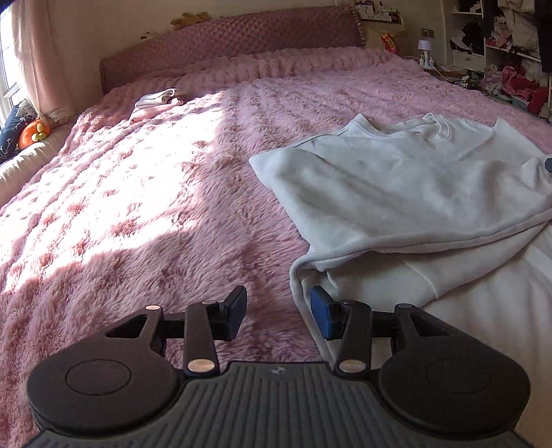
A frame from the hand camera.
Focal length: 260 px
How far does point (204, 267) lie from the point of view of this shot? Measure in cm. approx. 21.8 cm
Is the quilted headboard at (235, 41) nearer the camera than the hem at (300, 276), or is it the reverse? the hem
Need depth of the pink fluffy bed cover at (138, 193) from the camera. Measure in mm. approx. 347 mm
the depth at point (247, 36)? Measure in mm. approx. 1449 mm
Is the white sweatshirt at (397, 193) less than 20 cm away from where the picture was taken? no
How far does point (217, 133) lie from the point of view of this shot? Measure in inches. approx. 20.4 in
